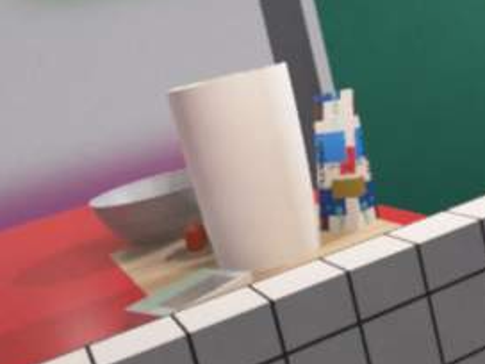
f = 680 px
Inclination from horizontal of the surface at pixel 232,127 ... 89 degrees
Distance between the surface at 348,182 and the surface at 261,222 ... 131 mm
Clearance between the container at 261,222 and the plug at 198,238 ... 53 mm
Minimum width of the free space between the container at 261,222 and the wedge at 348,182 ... 13 mm
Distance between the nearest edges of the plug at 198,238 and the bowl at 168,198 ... 23 mm
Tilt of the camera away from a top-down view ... 80 degrees
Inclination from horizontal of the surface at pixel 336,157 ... 73 degrees
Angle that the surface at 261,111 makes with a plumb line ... 1 degree
